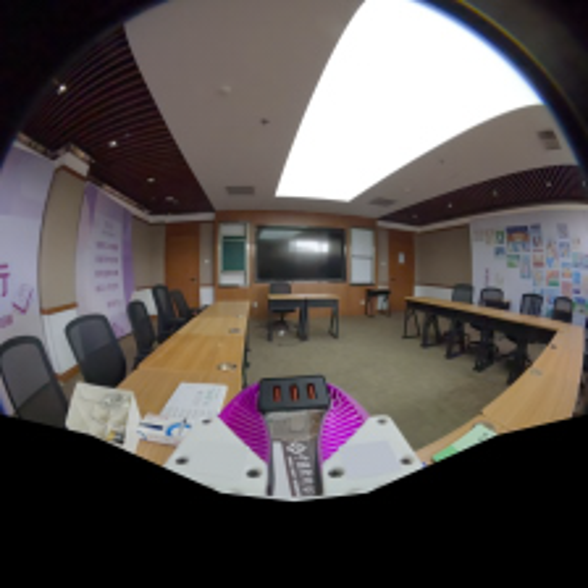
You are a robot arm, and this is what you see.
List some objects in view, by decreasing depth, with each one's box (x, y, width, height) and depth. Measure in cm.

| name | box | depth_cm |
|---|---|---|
| wooden door | [388, 231, 27, 79] | 622.0 |
| large black television screen | [257, 226, 89, 55] | 549.2 |
| wooden door | [165, 223, 35, 84] | 516.4 |
| wooden desk | [268, 294, 71, 47] | 377.2 |
| black mesh office chair | [444, 284, 31, 76] | 351.4 |
| black mesh office chair | [171, 289, 31, 31] | 282.4 |
| black mesh office chair | [152, 284, 34, 57] | 208.5 |
| black mesh office chair | [126, 299, 29, 69] | 154.6 |
| white paper sheet | [160, 383, 68, 37] | 62.5 |

